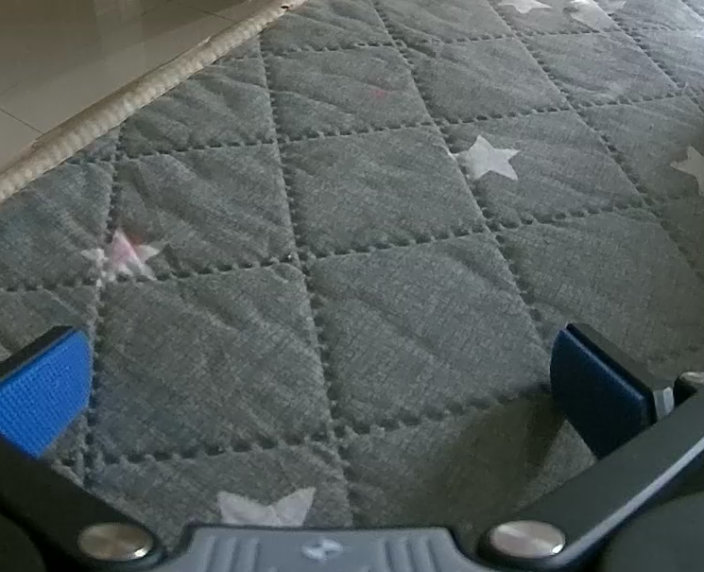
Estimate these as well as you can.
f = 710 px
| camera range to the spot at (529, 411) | 0.15 m |
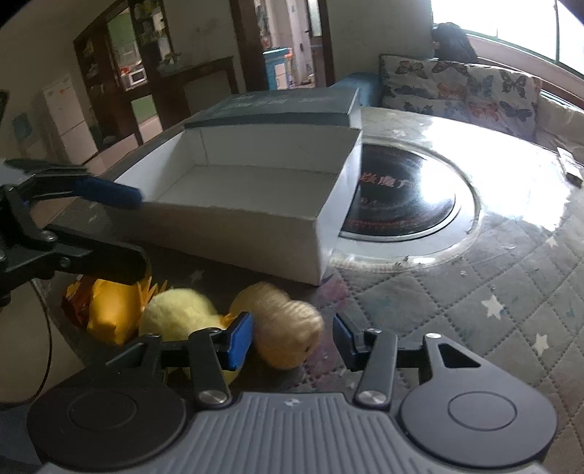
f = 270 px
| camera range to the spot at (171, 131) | 0.63 m |
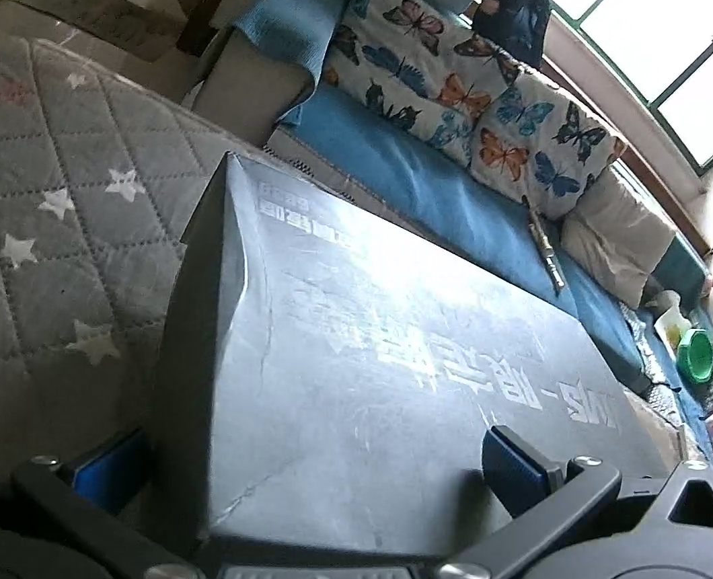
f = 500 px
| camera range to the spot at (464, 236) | 1.38 m |
